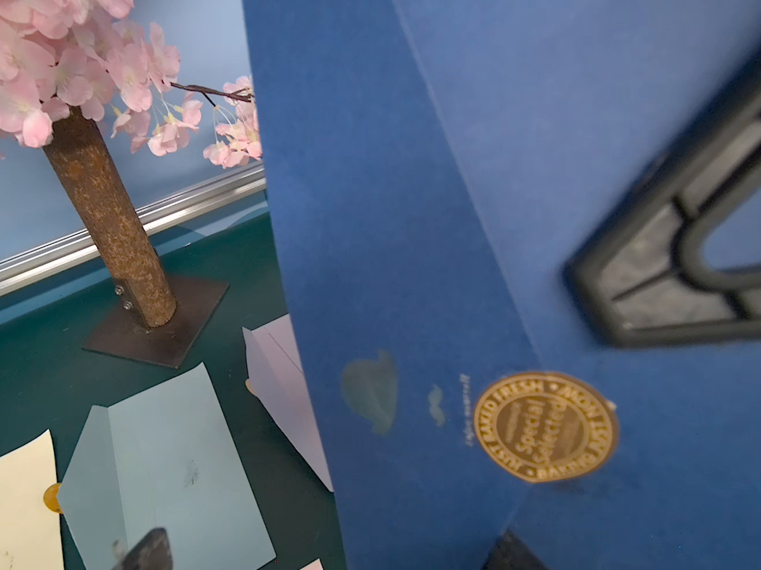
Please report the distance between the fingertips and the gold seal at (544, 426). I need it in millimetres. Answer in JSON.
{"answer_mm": 56}
